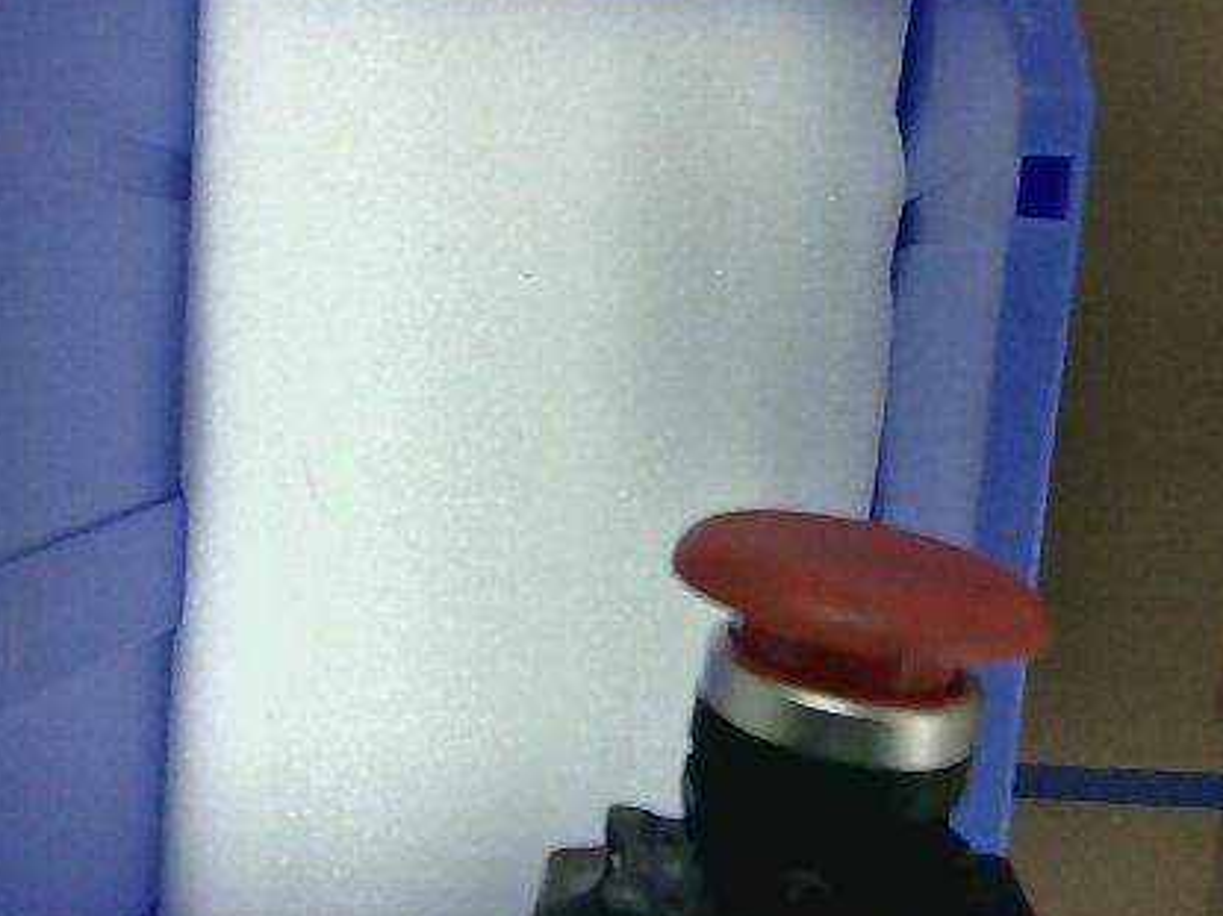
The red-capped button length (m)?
0.043 m

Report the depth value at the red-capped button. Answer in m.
0.150 m

